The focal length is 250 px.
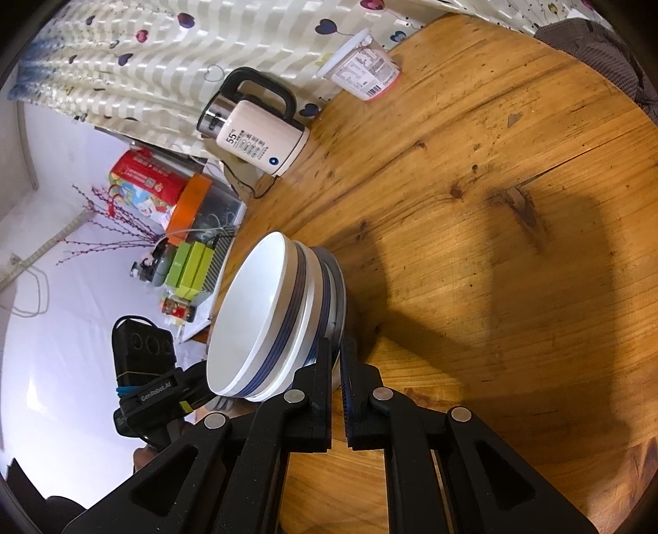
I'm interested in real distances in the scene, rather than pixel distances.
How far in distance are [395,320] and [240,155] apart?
52.4 cm

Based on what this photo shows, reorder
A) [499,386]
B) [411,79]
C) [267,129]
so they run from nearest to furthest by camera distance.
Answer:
[499,386]
[411,79]
[267,129]

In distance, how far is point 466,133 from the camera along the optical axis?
0.151 metres

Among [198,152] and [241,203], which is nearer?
[198,152]

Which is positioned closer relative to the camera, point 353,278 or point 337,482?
point 337,482

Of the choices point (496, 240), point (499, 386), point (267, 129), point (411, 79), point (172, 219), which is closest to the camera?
point (499, 386)

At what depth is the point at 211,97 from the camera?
0.473 metres

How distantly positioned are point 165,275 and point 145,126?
495 mm

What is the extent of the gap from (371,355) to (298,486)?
132 millimetres

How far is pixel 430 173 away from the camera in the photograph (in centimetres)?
17.2

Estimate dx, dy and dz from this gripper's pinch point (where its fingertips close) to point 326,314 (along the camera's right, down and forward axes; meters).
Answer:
(-0.002, -0.018, 0.000)

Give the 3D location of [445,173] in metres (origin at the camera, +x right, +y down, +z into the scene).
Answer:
(0.085, -0.078, 0.160)

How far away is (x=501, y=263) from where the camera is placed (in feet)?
0.355

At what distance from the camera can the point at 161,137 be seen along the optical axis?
1.770 ft

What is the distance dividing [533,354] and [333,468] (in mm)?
143

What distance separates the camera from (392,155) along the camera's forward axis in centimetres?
22.1

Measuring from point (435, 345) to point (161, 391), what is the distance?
20.5cm

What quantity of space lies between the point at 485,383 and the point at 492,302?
0.040m

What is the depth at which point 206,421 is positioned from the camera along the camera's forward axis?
0.061 metres

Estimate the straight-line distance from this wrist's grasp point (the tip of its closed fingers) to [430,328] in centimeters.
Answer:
5.7

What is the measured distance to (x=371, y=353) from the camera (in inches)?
6.27

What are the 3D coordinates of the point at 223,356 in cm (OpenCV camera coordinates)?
(-7.8, 5.8, 17.0)

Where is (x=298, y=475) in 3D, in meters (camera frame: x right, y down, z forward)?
(-0.025, 0.162, 0.161)

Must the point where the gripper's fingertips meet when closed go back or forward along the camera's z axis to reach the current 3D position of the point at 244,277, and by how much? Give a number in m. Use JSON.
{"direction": "forward", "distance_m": 0.059}

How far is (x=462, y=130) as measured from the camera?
15.5 centimetres

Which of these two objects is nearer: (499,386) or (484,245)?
(499,386)

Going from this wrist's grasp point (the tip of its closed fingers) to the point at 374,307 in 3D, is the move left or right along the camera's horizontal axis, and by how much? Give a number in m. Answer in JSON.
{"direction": "right", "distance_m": 0.031}
